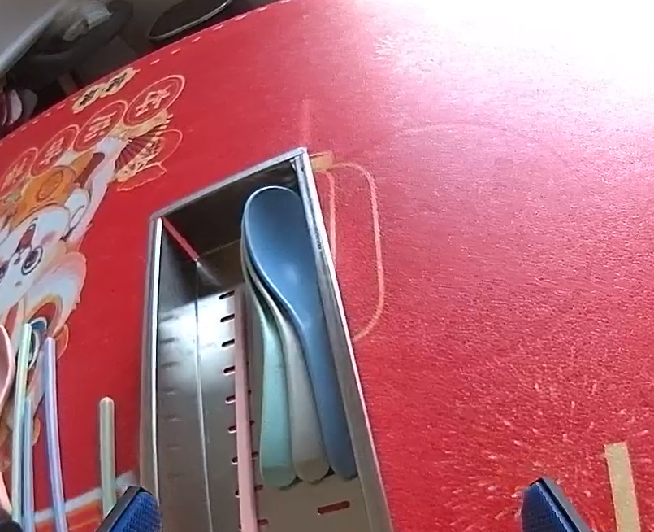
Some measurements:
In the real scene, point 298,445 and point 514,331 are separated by 10.5 cm, point to point.
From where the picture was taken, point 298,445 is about 19.3 cm away.
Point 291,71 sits 40.5 cm from the camera.
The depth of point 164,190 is 36.3 cm.
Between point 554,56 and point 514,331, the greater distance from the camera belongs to point 554,56.
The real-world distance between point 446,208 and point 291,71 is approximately 21.8 cm.
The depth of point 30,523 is 23.0 cm.
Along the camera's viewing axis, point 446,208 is 26.1 cm out.
